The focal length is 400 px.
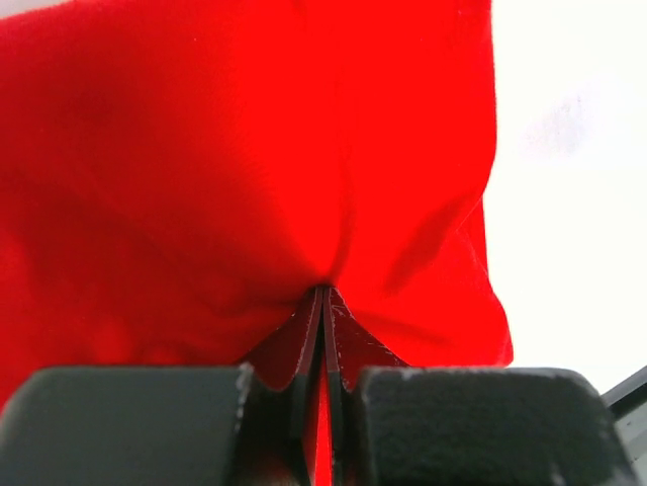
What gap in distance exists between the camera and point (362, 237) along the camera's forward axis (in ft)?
0.465

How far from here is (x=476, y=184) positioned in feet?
0.474

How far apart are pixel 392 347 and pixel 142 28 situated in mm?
141

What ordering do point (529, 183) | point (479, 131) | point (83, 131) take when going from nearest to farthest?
point (83, 131) → point (479, 131) → point (529, 183)

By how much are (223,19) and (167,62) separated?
20 mm

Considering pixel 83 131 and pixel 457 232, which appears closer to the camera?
pixel 83 131

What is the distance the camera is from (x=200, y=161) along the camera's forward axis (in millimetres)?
121

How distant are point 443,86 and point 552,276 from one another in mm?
113

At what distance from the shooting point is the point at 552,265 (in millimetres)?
186

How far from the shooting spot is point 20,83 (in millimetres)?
104

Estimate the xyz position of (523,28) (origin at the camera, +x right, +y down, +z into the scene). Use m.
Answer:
(0.066, -0.073, 0.130)

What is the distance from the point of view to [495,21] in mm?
127

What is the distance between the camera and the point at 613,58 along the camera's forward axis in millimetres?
144

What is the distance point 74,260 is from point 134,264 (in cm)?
1.8

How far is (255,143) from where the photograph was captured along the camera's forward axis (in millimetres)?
122

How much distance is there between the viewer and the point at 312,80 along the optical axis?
0.120 metres

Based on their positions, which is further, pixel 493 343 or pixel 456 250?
pixel 493 343

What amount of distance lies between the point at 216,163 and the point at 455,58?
0.275ft

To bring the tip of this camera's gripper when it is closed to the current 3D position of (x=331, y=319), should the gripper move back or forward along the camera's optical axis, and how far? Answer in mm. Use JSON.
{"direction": "back", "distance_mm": 42}

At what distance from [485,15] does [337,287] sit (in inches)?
4.04

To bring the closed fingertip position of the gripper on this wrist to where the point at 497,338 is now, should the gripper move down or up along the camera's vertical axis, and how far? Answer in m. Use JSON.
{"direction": "down", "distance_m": 0.023}

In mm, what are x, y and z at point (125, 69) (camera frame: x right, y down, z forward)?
(-56, -50, 109)

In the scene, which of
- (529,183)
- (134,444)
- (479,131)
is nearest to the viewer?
(134,444)

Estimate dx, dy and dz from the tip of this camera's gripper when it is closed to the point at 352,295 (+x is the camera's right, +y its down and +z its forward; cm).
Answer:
(1.2, 0.0, 0.2)

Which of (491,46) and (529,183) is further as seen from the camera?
(529,183)

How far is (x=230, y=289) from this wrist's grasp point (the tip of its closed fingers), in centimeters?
3.3

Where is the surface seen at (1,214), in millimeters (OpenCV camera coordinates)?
(-94, -10, 114)
